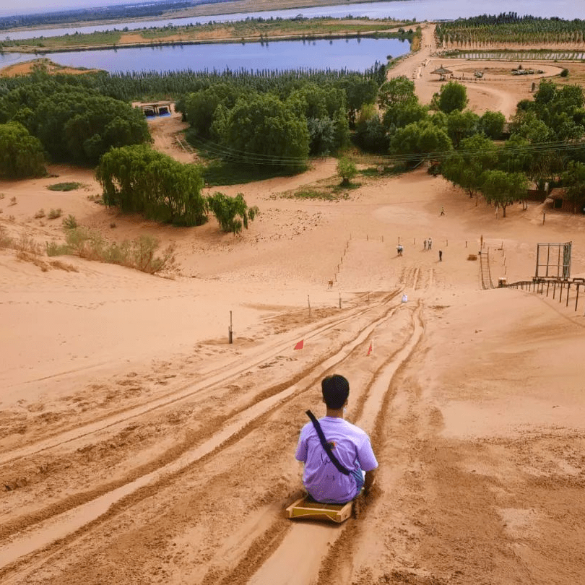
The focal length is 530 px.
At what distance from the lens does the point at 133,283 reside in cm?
1680

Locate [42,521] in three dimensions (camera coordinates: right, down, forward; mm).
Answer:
(-2462, 2263, 5195)

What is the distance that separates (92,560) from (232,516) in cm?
126

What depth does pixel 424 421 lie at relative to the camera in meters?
7.02

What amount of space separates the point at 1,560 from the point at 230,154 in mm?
44750

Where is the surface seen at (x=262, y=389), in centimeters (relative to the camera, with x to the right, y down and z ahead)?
(-48, 157, 850)

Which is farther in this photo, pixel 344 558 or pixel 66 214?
pixel 66 214

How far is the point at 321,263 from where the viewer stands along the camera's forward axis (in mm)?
26562

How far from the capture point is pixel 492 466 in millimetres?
5477

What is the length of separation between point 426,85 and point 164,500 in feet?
238

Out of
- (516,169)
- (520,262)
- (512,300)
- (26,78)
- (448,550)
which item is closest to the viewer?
(448,550)

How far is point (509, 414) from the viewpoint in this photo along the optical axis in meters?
6.79

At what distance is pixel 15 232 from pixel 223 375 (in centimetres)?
2042

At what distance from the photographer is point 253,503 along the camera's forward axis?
5215 millimetres

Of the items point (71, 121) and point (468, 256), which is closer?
point (468, 256)

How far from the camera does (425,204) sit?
114 ft

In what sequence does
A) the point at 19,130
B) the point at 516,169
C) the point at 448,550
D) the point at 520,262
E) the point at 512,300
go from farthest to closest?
the point at 19,130 > the point at 516,169 > the point at 520,262 > the point at 512,300 > the point at 448,550

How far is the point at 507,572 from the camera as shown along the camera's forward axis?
398cm

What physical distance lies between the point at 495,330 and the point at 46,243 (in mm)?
19212

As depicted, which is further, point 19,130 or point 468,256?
point 19,130

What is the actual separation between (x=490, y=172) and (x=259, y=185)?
1788 cm

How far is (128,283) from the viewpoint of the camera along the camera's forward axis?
16.7 m

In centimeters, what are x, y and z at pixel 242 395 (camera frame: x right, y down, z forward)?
(-79, 161, 823)
